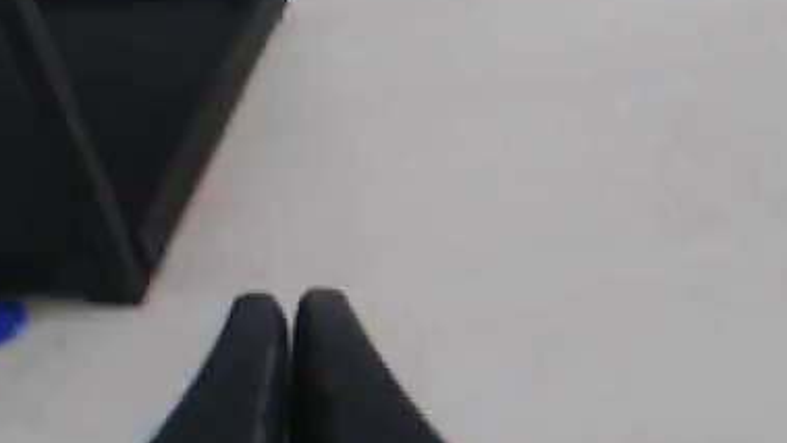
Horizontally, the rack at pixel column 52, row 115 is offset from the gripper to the left.
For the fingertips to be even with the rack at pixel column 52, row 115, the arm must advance 24.1 centimetres.
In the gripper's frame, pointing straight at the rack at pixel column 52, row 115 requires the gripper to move down.
